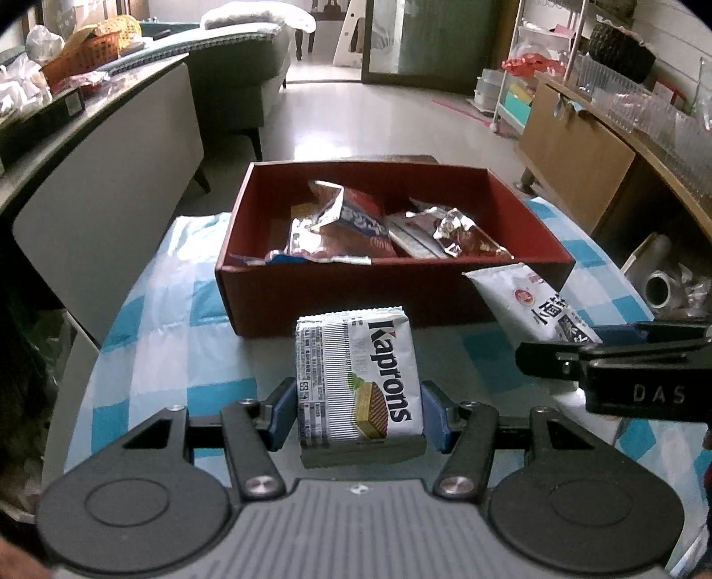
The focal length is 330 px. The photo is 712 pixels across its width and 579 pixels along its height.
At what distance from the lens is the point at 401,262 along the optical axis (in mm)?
215

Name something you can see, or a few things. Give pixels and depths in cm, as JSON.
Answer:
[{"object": "dark red cardboard box", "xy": [356, 290], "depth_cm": 22.6}, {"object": "desk", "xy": [208, 356], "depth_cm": 23.9}]

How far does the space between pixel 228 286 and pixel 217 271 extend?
0.013m

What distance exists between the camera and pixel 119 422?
0.203 metres

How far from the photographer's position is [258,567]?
3.7 centimetres

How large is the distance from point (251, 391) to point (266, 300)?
0.066 meters

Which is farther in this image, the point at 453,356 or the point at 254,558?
the point at 453,356

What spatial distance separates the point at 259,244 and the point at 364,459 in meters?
0.249

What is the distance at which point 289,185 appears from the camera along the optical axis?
338 mm

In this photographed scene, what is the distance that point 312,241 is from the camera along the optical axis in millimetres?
263

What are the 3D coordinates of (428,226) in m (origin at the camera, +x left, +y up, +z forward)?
(-0.070, 0.082, 0.322)

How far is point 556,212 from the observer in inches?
17.20

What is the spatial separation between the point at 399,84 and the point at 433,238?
1.715 m

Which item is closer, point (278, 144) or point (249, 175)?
point (249, 175)

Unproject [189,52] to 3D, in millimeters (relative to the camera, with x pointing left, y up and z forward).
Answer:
(426, 646, 563)

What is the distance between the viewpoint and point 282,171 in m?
0.327

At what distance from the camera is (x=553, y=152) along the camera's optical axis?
666 mm

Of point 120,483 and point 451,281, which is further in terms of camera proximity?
point 451,281
